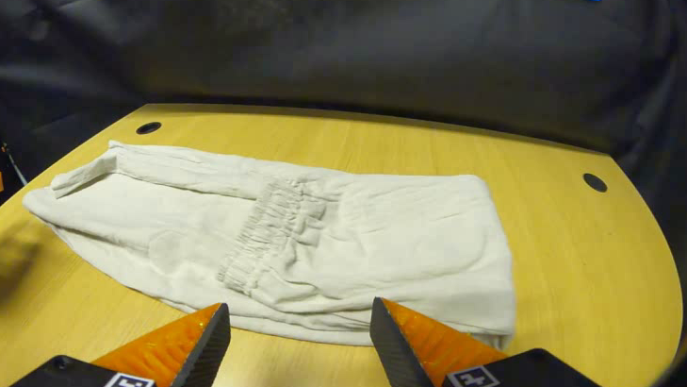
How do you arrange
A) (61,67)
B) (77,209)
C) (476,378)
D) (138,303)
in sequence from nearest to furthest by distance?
(476,378) → (138,303) → (77,209) → (61,67)

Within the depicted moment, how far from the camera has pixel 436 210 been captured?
1.031ft

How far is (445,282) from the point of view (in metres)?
0.23

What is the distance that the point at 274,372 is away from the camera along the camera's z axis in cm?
19.3

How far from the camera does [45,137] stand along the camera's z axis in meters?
0.55

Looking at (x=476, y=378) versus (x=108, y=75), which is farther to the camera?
(x=108, y=75)

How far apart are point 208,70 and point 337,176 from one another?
36.7 cm

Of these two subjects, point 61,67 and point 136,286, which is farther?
point 61,67

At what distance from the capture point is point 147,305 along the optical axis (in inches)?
8.77

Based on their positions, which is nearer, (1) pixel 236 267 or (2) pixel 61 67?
(1) pixel 236 267

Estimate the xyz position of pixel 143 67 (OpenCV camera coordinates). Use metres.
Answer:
(-0.403, -0.298, 0.473)

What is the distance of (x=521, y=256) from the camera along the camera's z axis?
0.29 meters

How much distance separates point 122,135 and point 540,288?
30.45 inches

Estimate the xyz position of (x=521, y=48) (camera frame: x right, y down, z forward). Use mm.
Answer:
(307, -259, 381)

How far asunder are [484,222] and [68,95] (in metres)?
0.90

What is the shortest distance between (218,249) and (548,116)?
593mm

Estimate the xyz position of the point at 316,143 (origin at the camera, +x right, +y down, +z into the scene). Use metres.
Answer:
(-0.043, -0.093, 0.483)

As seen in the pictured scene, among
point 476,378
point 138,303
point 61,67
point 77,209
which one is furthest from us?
point 61,67

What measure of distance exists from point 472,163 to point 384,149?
0.14 metres

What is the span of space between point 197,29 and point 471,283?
0.58 m

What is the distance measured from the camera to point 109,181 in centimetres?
36.5

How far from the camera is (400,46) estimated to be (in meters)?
0.43

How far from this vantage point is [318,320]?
21.5 cm
